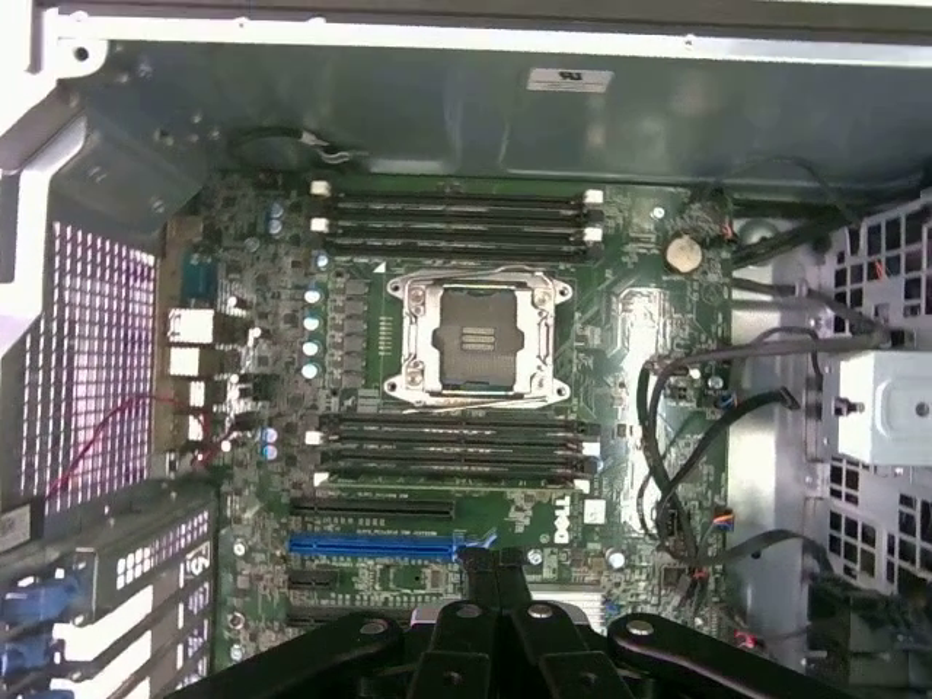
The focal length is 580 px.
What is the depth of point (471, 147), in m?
0.29
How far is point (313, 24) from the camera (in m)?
0.18
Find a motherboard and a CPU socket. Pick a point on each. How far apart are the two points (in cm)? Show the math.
Motherboard: pixel (431, 342), depth ≈ 32.1 cm
CPU socket: pixel (476, 331), depth ≈ 32.3 cm
Offset across the image ≈ 2.6 cm
Depth offset = 32.3 - 32.1 = 0.2 cm
Straight-line distance = √(offset across the image² + depth offset²) = √(2.6² + 0.2²) = 2.6 cm
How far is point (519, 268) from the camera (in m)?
0.32
